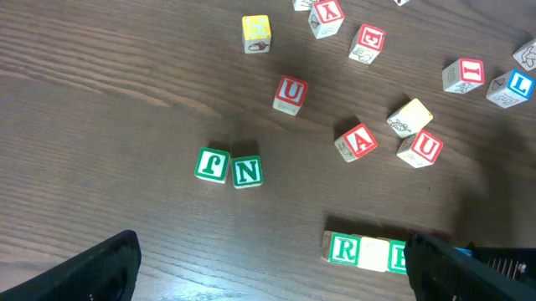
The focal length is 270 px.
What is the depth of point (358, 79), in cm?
34.0
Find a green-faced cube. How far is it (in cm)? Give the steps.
Position in the image: (213, 160)
Opposite edges: (209, 180), (216, 149)
Apparent span = sqrt((216 - 209)^2 + (180 - 149)^2) = 32 px
True span ≈ 3.1 cm
Depth = focal length * true span / apparent span = 270 * 3.1 / 32 = 26.2 cm
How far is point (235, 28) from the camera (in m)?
0.339
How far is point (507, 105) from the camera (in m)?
0.342
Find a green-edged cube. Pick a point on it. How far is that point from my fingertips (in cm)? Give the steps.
Where the fingertips would meet: pixel (266, 247), depth ≈ 9.5 cm
Green-edged cube: pixel (397, 259), depth ≈ 26.9 cm
Forward = object depth - fingertip depth = 26.9 - 9.5 = 17.4 cm
Right of the fingertips ≈ 12.8 cm
Down from the fingertips ≈ 7.5 cm
Straight-line distance = sqrt(forward^2 + right^2 + down^2) = sqrt(17.4^2 + 12.8^2 + 7.5^2) = 22.9 cm
